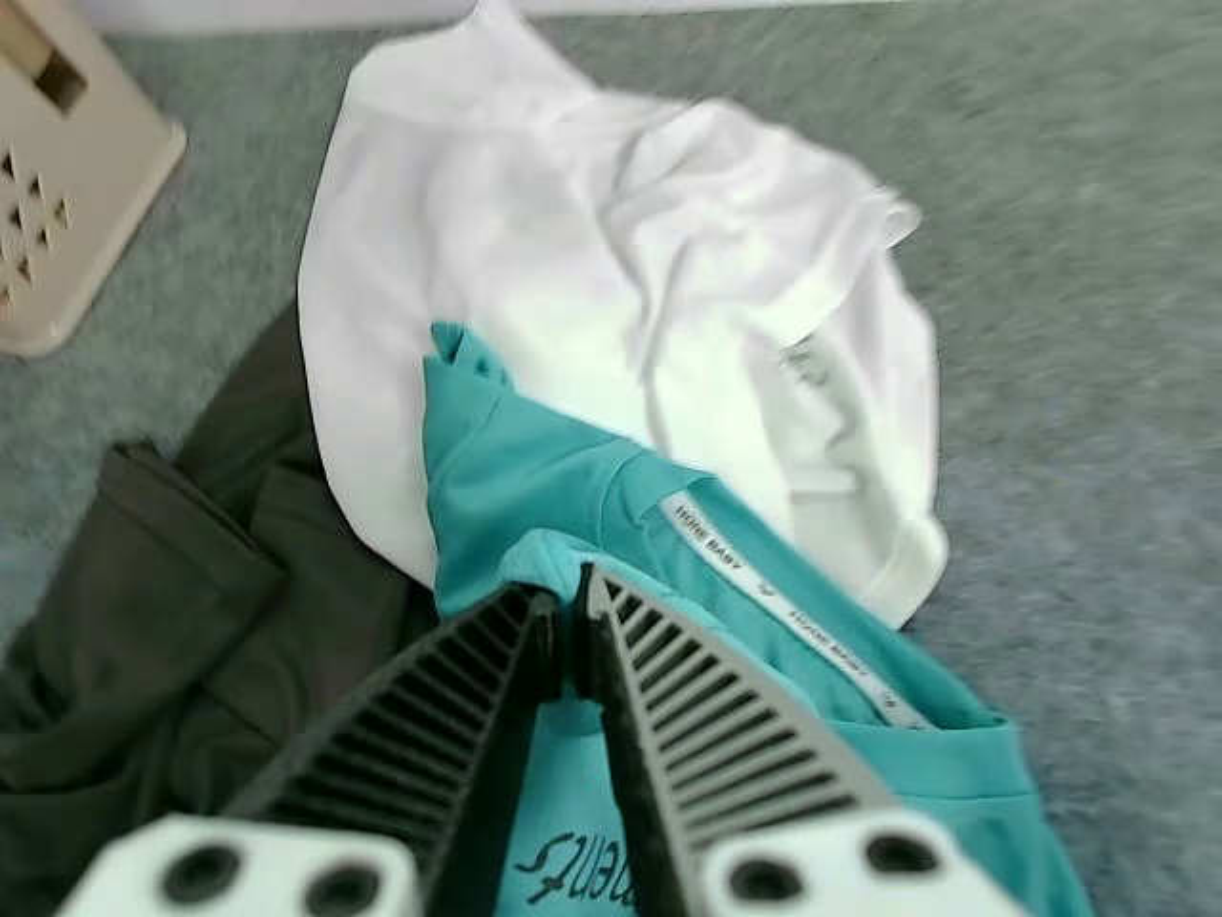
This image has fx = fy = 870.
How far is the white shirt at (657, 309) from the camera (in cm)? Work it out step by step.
True size ≈ 23.6 cm
Edge pixels: (299, 278), (931, 333)
Size in the image = √((931 - 299)² + (333 - 278)²) = 634 px
Distance = focal length · true size / size in the image = 870 · 23.6 / 634 = 32.4 cm
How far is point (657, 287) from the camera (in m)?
0.319
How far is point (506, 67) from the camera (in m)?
0.367
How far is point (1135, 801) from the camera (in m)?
0.250
